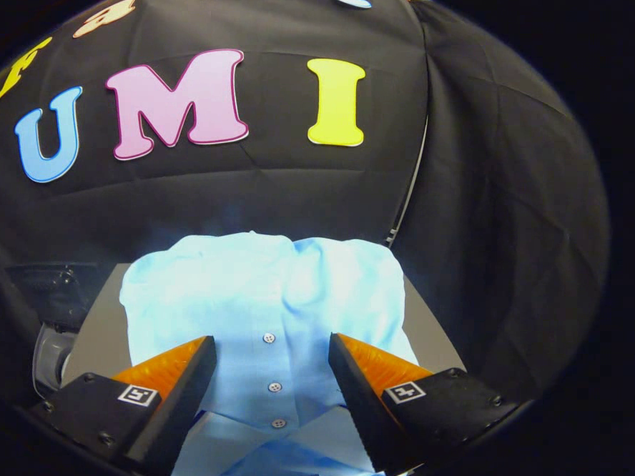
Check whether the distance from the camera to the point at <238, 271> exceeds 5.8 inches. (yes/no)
Yes.
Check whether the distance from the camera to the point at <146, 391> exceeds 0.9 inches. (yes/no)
Yes.
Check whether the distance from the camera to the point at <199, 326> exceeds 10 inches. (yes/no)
No.
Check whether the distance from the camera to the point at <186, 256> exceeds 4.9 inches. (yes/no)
Yes.
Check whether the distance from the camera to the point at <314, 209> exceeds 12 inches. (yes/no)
Yes.
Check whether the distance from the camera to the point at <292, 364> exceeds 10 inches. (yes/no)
No.
